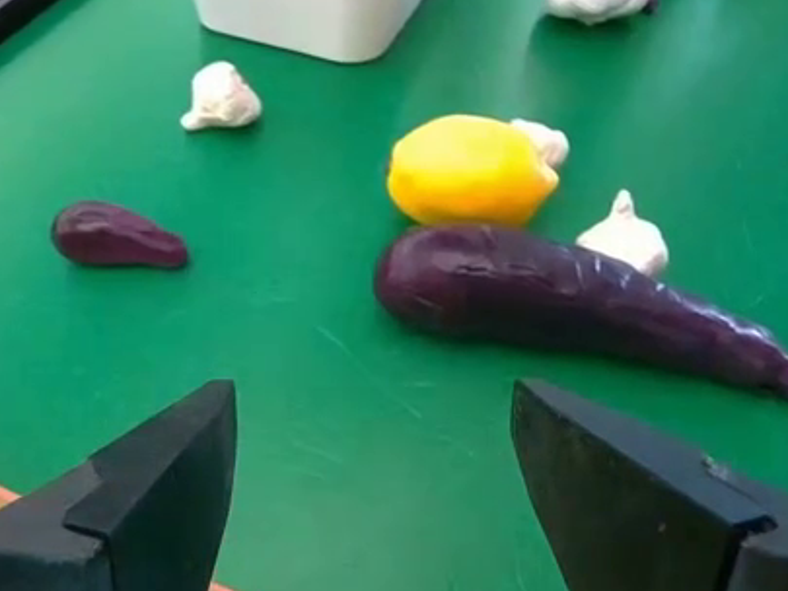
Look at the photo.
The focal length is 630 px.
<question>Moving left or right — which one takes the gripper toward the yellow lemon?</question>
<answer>Right</answer>
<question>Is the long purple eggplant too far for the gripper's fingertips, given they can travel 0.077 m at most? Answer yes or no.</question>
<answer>Yes</answer>
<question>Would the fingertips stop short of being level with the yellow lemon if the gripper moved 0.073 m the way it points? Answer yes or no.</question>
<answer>Yes</answer>
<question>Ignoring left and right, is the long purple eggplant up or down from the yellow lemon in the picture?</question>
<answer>Down</answer>
